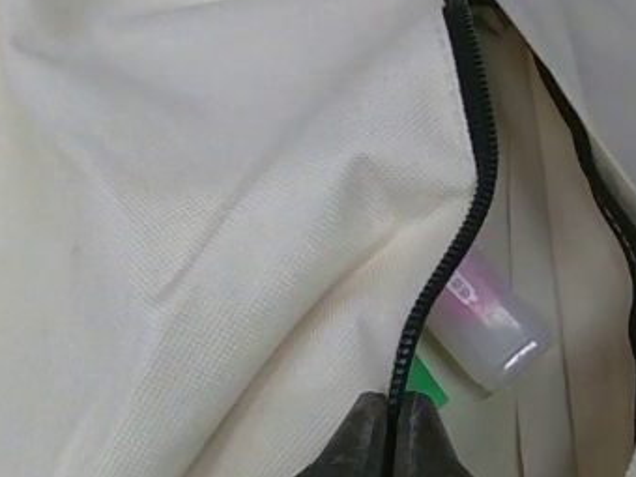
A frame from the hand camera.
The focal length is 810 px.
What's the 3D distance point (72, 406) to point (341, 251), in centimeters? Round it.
Around 8 centimeters, point to point.
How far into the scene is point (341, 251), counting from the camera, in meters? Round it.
About 0.17 meters.
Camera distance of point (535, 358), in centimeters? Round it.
Maybe 20 centimeters.
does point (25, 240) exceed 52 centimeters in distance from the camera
no
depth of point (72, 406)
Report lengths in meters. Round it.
0.20 meters.
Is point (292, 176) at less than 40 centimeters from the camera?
yes
